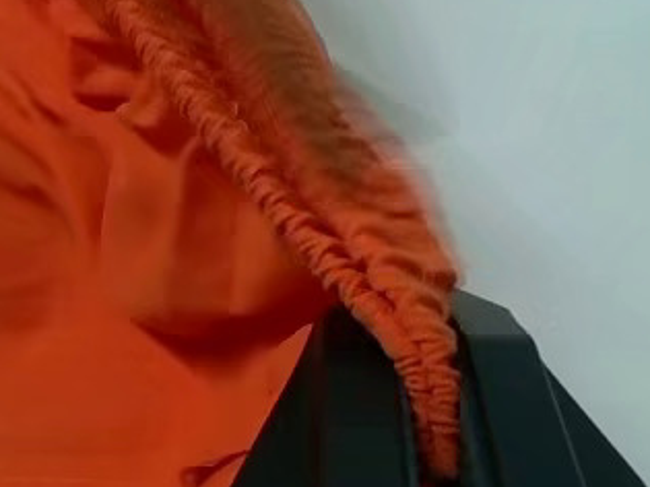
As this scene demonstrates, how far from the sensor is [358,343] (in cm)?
7.4

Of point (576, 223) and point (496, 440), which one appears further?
point (576, 223)

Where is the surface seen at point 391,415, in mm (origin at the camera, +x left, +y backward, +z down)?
(-5, -67, 14)

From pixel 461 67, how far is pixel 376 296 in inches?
6.07

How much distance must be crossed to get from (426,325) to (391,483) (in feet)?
0.054

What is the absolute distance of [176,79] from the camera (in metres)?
0.099

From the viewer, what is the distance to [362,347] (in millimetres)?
74

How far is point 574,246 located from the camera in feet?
0.632

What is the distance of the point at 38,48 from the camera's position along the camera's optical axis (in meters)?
0.206

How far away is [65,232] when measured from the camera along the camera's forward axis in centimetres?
18.6

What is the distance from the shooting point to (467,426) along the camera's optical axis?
0.224 feet

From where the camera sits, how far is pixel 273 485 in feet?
0.211

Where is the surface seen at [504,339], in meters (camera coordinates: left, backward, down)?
(-0.016, -0.074, 0.009)

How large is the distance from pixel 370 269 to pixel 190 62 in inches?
1.52

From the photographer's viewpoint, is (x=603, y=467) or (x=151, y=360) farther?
(x=151, y=360)

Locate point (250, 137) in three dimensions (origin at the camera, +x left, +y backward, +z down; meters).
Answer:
(0.008, -0.093, -0.012)

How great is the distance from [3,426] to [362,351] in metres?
0.116

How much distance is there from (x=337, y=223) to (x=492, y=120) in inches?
5.37

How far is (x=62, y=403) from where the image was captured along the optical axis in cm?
16.5
